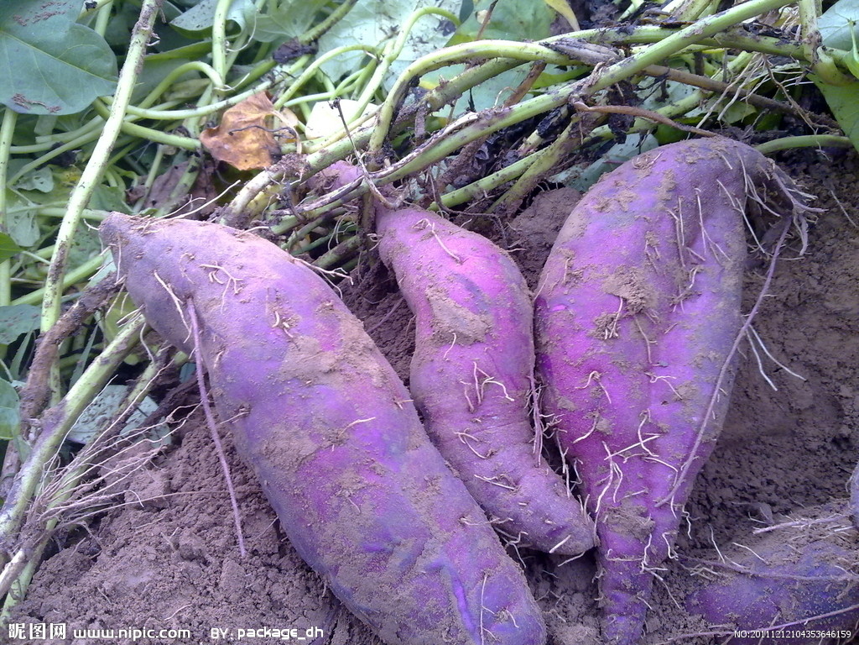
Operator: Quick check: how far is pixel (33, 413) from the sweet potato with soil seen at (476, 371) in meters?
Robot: about 0.185m
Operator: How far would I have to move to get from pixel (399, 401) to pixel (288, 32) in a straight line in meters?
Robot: about 0.249m
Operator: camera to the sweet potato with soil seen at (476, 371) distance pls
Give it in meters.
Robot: about 0.281m
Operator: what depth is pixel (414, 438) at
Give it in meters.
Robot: about 0.271m
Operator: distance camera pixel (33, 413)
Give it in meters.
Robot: about 0.302m
